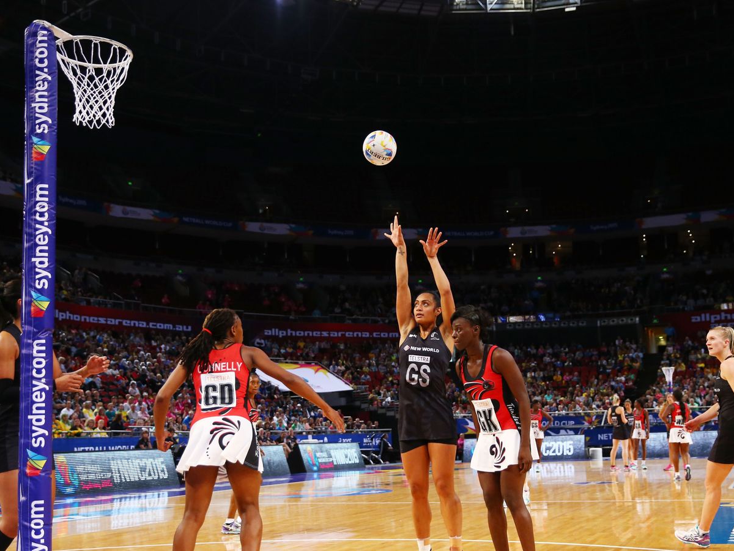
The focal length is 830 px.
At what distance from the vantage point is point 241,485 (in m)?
6.16

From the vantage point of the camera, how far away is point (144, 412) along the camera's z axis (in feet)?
87.2

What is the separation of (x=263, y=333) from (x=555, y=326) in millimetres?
16554

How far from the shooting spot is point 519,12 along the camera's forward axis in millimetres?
35360

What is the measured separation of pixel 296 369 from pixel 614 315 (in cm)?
1862

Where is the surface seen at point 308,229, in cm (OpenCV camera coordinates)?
(-324, -257, 4658)

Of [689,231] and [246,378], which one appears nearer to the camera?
[246,378]

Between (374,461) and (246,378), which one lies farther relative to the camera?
(374,461)

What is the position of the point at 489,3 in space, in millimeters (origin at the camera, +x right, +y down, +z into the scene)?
(5163, -11499, 35102)

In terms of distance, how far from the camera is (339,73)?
4037 centimetres

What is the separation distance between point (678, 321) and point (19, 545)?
146 ft

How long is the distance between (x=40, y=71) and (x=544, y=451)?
2951 centimetres

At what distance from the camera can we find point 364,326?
4557 cm

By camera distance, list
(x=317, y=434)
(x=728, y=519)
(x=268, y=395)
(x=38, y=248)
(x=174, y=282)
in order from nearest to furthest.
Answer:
(x=38, y=248)
(x=728, y=519)
(x=317, y=434)
(x=268, y=395)
(x=174, y=282)

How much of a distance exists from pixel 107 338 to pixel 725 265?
33836 mm

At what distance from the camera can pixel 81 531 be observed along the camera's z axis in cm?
1169

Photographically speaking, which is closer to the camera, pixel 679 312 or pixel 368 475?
pixel 368 475

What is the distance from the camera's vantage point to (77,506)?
16135mm

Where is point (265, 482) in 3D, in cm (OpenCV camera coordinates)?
(-279, 569, 2304)

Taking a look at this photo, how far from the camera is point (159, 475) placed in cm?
2181

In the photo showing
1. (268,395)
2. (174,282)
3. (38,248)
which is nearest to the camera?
(38,248)

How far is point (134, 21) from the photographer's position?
112 feet

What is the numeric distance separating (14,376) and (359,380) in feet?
115
